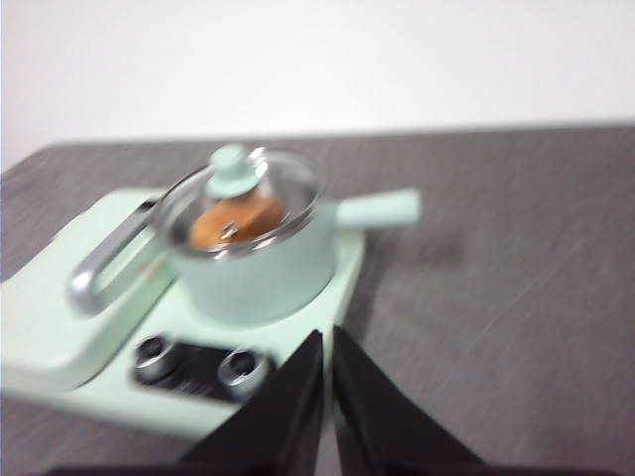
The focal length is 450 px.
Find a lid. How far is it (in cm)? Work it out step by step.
Position in the image: (281, 174)
Edges: (156, 230), (316, 168)
Apparent span = √((316 - 156)² + (230 - 168)²) = 172 px
Real span ≈ 15.5 cm
Distance from the camera = focal length × real span / apparent span = 450 × 15.5 / 172 = 40.6 cm
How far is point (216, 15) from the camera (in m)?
0.73
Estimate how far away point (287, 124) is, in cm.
82.1
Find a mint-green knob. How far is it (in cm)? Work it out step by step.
Position in the image: (234, 178)
Edges: (216, 150), (237, 195)
Apparent span = √((237 - 216)² + (195 - 150)²) = 50 px
Real span ≈ 4.3 cm
Distance from the camera = focal length × real span / apparent span = 450 × 4.3 / 50 = 38.7 cm
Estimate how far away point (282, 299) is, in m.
0.39
